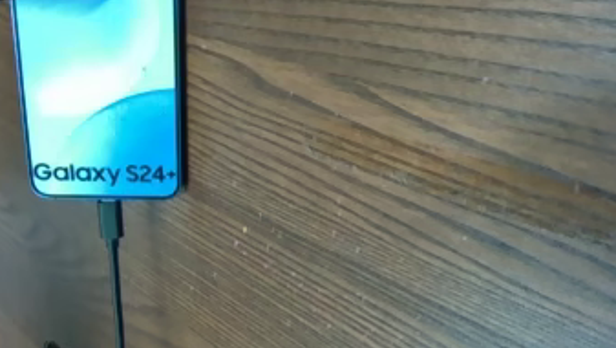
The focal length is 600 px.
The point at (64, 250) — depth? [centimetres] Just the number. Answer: 40.8
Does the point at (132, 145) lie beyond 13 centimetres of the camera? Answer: Yep.
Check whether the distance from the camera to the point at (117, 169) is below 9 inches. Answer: Nope.
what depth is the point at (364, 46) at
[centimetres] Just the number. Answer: 22.1
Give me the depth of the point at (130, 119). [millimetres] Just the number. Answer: 287
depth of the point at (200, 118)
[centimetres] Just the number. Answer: 28.7
